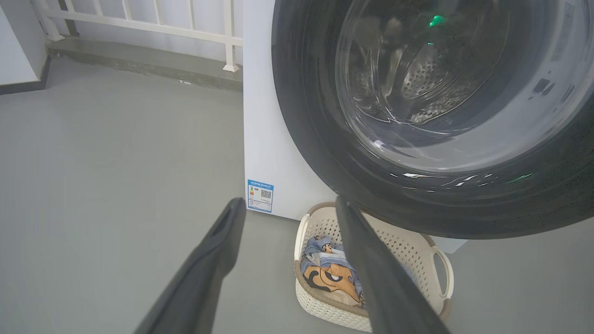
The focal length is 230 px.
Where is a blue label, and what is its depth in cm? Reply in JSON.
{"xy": [260, 195], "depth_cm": 59.0}
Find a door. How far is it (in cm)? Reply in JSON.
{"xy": [315, 138], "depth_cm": 42.8}
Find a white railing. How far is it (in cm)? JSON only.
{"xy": [139, 22], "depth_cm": 116.7}
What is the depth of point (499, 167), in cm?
38.5
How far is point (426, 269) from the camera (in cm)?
47.3
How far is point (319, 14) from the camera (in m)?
0.314
